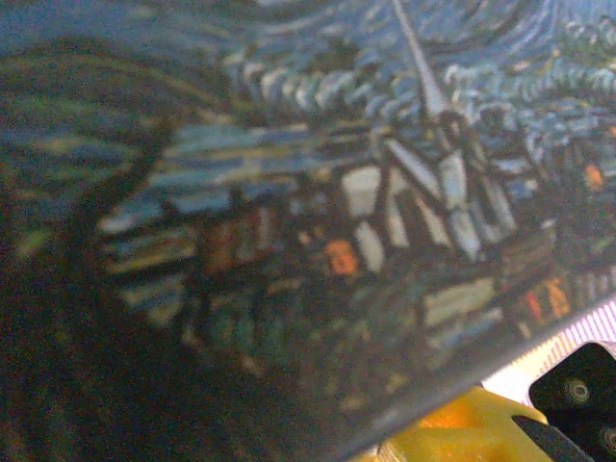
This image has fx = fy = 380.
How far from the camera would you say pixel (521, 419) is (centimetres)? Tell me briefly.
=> Measured from the camera, pixel (521, 419) is 6.1cm away.
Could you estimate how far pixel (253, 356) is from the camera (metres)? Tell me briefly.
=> The distance between the lens and pixel (253, 356) is 0.051m.
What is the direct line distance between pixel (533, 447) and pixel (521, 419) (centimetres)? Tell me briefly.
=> The estimated distance from pixel (521, 419) to pixel (533, 447) is 0.7cm.
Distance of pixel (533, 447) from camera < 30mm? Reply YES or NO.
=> NO
